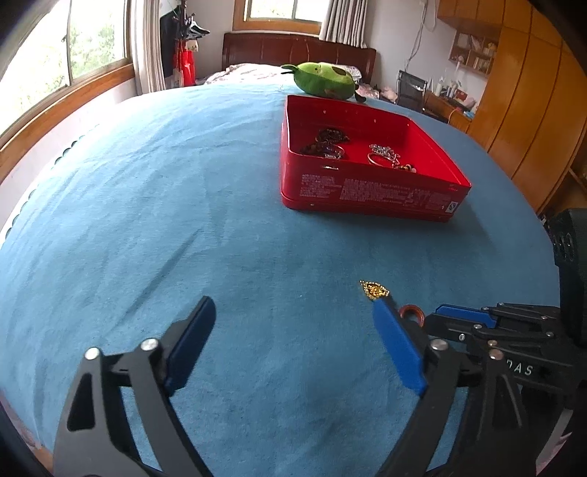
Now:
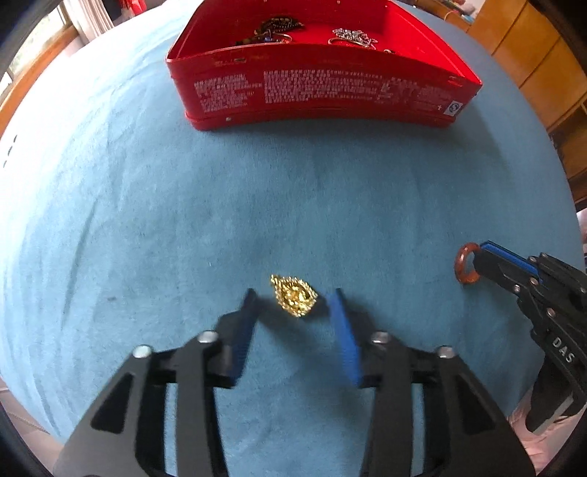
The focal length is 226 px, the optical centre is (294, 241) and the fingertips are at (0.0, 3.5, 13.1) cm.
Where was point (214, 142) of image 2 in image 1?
[301, 218]
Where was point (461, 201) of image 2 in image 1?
[458, 268]
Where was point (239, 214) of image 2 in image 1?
[322, 266]
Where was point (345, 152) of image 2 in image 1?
[385, 238]
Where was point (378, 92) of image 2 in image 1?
[406, 198]
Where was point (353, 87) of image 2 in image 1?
[392, 194]
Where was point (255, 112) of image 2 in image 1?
[330, 204]
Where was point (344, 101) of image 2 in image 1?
[385, 204]
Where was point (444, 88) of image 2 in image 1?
[445, 193]
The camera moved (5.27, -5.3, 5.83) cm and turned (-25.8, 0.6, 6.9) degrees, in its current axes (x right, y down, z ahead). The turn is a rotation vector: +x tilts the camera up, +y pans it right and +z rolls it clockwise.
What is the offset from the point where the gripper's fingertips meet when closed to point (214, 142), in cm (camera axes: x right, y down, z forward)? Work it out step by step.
In image 1: (301, 218)
Lens distortion: too large to triangulate
Depth by eye ≈ 14.2 cm
Right of the camera ≈ -5.7 cm
Down from the camera ≈ -7.0 cm
Offset = (right, down, depth) − fingertips = (-5.7, -7.0, 14.2) − (0.0, 3.5, 13.1) = (-5.7, -10.5, 1.1) cm
Would the fingertips close on that exact spot? no
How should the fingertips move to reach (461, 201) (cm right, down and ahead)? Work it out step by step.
In image 1: (458, 268)
Lens distortion: too large to triangulate
Depth by eye ≈ 14.7 cm
Right of the camera ≈ 13.8 cm
Down from the camera ≈ -3.3 cm
Offset = (right, down, depth) − fingertips = (13.8, -3.3, 14.7) − (0.0, 3.5, 13.1) = (13.8, -6.8, 1.6) cm
Would the fingertips close on that exact spot? no
